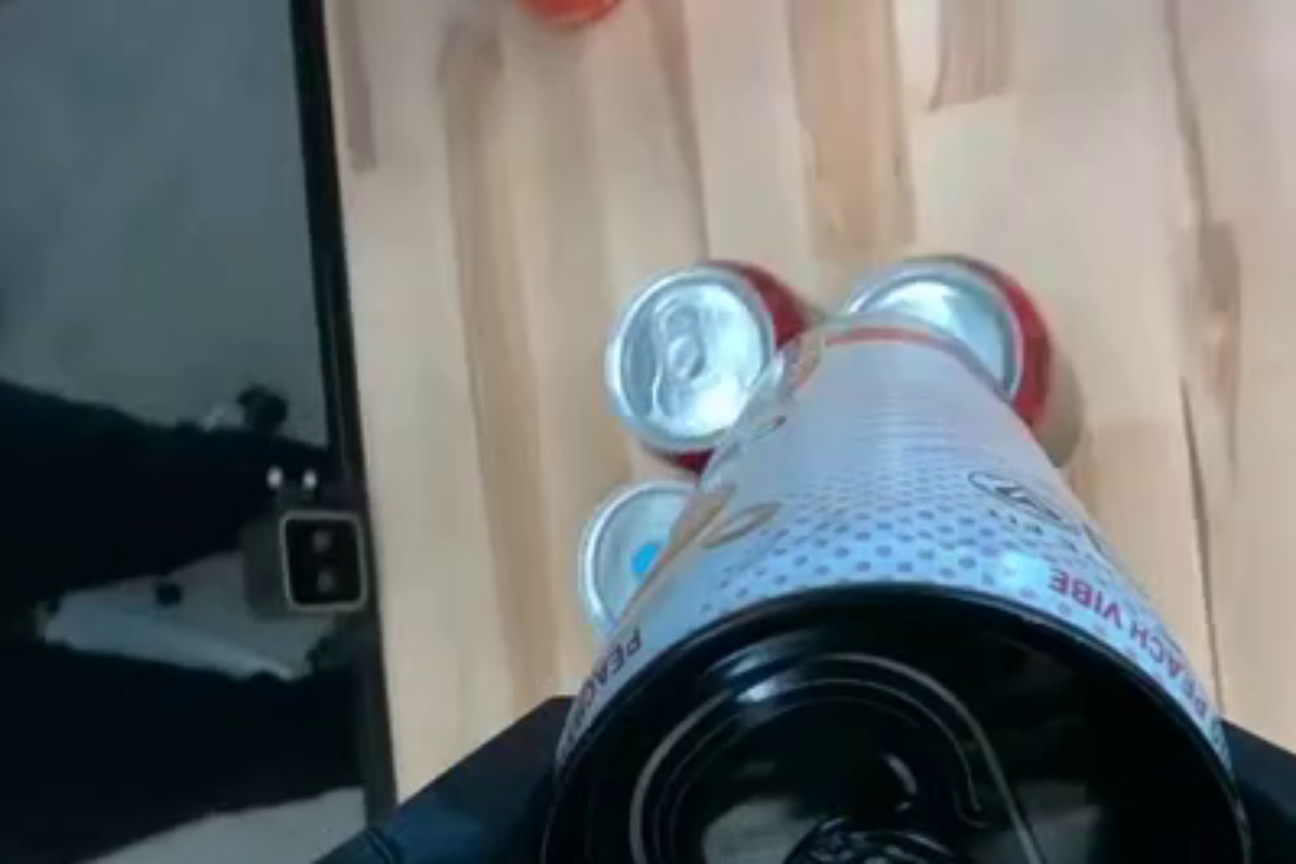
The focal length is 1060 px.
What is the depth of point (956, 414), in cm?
12.6
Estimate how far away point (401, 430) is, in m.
0.492
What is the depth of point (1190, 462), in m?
0.374
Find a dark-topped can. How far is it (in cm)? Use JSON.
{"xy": [898, 829], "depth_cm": 8.1}
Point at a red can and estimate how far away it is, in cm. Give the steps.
Position in the image: (709, 319)
Opposite edges: (631, 430), (750, 268)
Size in the image = √((750 − 631)² + (430 − 268)²) = 201 px
Actual size ≈ 5.8 cm
Distance from the camera = focal length × actual size / size in the image = 1060 × 5.8 / 201 = 30.6 cm
